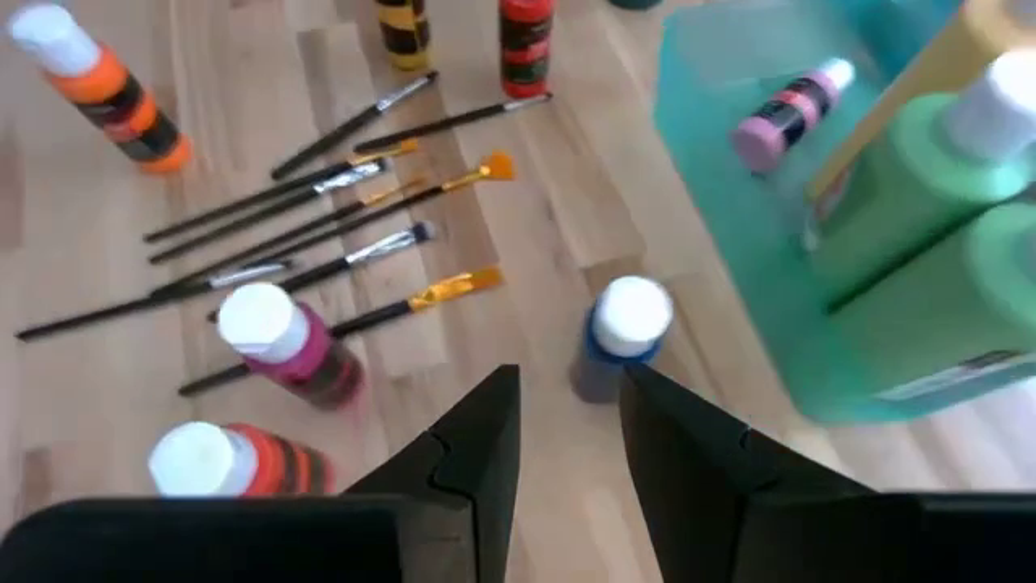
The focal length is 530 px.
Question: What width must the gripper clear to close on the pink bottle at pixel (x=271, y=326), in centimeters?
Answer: It's about 3.1 cm across.

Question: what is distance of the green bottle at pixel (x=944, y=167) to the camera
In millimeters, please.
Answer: 180 mm, roughly.

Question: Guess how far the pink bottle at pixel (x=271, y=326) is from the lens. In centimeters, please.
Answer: I'd estimate 19.3 cm.

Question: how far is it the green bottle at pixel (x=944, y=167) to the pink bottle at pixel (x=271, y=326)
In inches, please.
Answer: About 9.7 in apart.

